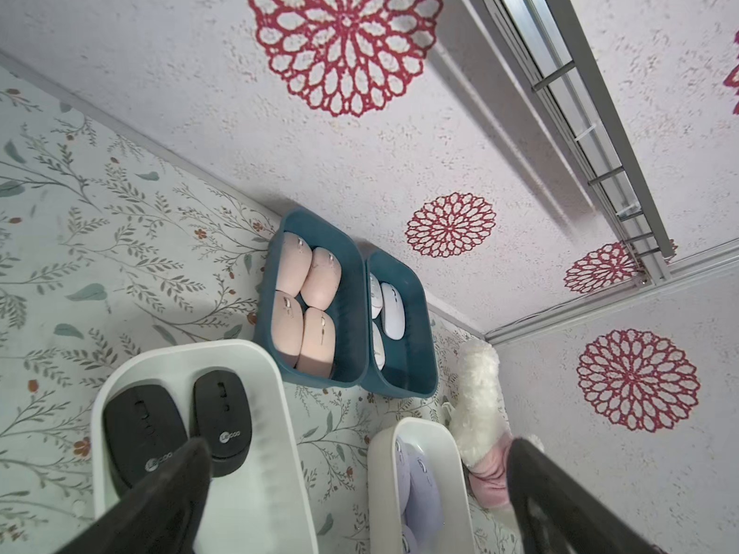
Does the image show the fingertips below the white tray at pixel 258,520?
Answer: No.
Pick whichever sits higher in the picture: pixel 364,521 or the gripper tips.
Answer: In the picture, the gripper tips appear higher than pixel 364,521.
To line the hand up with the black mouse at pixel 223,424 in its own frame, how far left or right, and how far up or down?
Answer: The gripper should go 14.2 cm to the left and 18.4 cm down.
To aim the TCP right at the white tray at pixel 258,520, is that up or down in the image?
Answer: Down from the camera's view.
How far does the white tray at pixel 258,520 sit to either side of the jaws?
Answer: About 11.0 cm to the left, I think.
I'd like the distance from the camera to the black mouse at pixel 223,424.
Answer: Maybe 32.2 cm.
